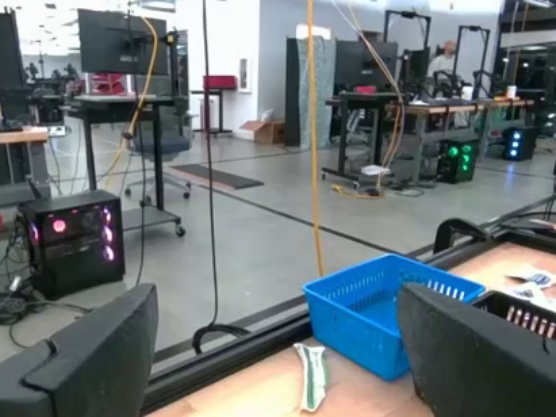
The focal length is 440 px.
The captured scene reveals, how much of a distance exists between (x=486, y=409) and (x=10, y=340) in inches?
71.47

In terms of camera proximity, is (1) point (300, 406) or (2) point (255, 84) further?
(2) point (255, 84)

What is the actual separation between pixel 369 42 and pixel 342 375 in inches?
136.20

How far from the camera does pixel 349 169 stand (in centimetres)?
363.8

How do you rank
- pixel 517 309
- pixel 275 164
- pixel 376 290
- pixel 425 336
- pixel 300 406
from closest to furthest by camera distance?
pixel 425 336 < pixel 300 406 < pixel 517 309 < pixel 376 290 < pixel 275 164

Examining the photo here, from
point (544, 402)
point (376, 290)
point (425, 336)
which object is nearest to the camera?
point (544, 402)

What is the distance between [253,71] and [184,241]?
304.8 cm

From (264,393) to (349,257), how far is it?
190.8 cm

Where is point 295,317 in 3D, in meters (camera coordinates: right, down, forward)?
(0.016, 0.108, 0.437)

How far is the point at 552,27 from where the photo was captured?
14.406 feet

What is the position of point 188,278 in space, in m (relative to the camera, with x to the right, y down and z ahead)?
(-0.416, 0.323, 1.992)

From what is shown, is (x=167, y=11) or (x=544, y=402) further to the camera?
(x=167, y=11)

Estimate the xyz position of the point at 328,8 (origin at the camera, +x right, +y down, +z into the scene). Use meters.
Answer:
(0.503, -2.063, 4.644)

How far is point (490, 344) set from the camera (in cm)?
7.6

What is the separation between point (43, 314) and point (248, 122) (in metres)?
3.746

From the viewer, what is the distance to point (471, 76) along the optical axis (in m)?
4.509

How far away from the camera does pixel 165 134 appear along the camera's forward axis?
8.439 ft

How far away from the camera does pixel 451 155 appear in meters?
3.533

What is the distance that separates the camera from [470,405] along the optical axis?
8.0cm

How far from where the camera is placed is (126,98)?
7.022 feet

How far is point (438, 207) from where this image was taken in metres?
3.007

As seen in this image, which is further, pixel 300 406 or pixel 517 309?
pixel 517 309

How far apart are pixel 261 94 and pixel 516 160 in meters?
2.613
